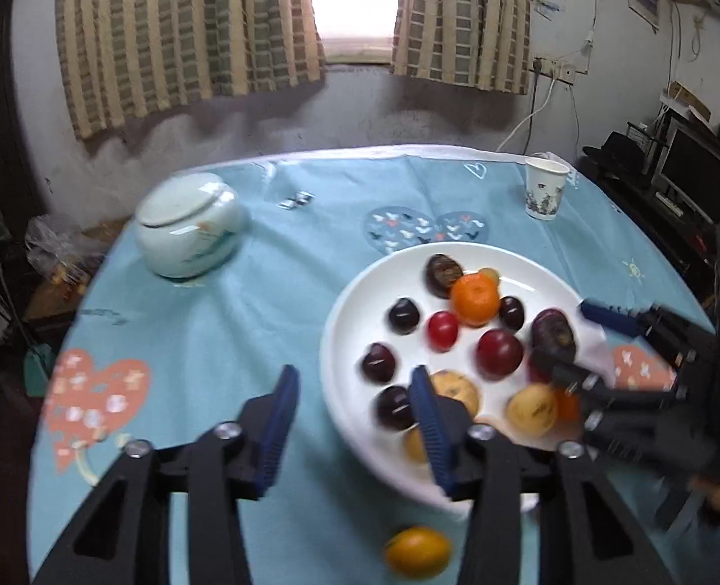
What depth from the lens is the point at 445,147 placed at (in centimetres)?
55.3

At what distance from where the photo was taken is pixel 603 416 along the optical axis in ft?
0.356

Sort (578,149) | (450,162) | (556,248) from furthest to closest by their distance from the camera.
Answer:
(578,149)
(450,162)
(556,248)

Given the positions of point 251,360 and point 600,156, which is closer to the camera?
point 251,360

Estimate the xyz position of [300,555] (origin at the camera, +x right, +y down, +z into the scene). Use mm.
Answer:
(-37, 172, 147)

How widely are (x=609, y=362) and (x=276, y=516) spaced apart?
11.59 inches

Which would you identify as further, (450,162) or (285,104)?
(285,104)

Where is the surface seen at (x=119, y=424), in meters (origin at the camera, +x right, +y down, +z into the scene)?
(-0.207, 0.115, 0.191)

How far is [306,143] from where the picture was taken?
94.2 cm

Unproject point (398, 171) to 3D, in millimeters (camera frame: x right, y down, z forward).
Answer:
(63, -195, 477)

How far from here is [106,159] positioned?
783 mm

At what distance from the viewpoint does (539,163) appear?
15.13 inches

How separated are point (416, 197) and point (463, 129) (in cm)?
75.2

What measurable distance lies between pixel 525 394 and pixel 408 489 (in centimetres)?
10.6

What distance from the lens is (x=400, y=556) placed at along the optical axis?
13.1 cm

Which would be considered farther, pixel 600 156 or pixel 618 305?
pixel 600 156

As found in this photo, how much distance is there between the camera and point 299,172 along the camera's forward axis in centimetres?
47.7

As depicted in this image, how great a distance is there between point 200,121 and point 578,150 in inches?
58.18

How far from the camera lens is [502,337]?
0.725ft

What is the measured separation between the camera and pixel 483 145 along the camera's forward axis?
1.012 meters

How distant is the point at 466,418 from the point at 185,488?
0.276 ft

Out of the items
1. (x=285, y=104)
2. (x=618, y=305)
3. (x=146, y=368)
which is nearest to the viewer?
(x=146, y=368)

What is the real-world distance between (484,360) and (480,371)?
21 mm
